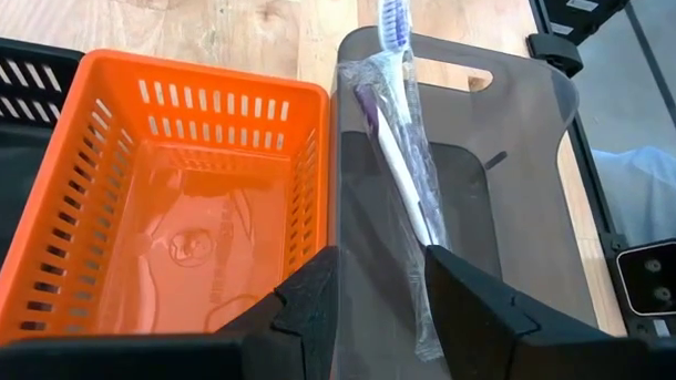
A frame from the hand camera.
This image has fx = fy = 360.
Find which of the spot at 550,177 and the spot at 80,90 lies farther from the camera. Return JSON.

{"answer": "spot at 550,177"}

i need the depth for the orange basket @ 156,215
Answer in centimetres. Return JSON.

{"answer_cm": 19.7}

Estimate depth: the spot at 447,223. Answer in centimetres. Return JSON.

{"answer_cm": 24.0}

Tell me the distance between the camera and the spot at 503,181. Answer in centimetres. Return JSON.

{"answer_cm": 24.5}

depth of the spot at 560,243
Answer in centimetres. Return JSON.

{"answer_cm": 19.9}

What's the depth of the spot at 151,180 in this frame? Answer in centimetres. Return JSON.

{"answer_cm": 20.3}

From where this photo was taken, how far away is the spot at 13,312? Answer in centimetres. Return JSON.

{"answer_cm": 12.7}

